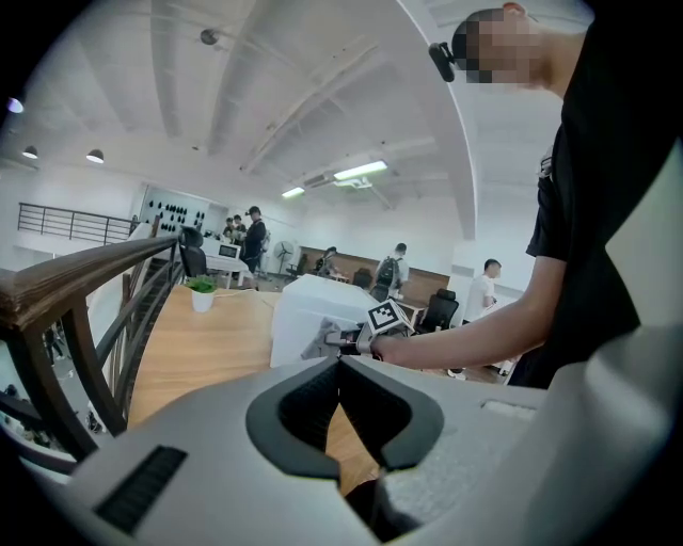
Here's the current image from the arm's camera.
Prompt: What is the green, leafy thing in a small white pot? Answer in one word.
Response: Plant

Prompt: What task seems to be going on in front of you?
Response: A person seems to be using a hand-held gripper to handle something grey beside a white object.

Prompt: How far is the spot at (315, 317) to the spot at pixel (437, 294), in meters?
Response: 2.93

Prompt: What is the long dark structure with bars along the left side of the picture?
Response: A railing

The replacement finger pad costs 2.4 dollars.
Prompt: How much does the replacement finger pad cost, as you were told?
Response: The replacement finger pad costs 2.4 dollars.

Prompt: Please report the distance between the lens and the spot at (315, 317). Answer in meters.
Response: 0.41

